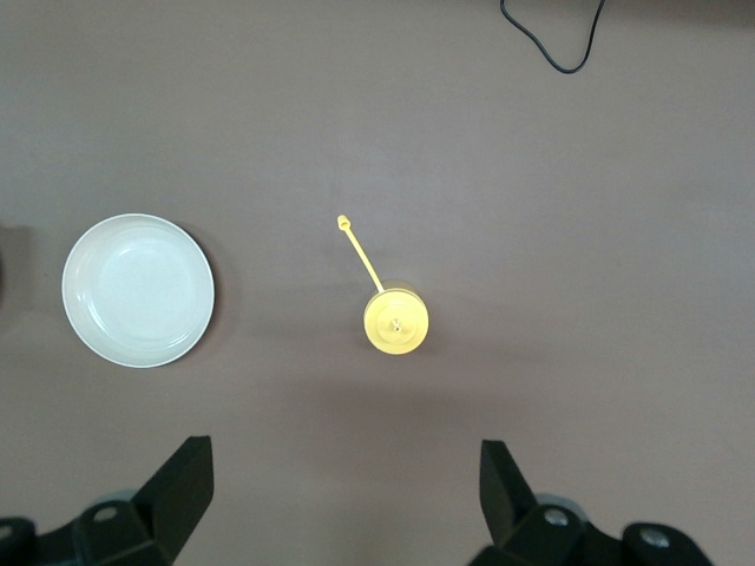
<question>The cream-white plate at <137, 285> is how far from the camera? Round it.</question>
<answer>Roughly 60 cm.</answer>
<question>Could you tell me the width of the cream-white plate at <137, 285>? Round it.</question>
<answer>Roughly 20 cm.</answer>
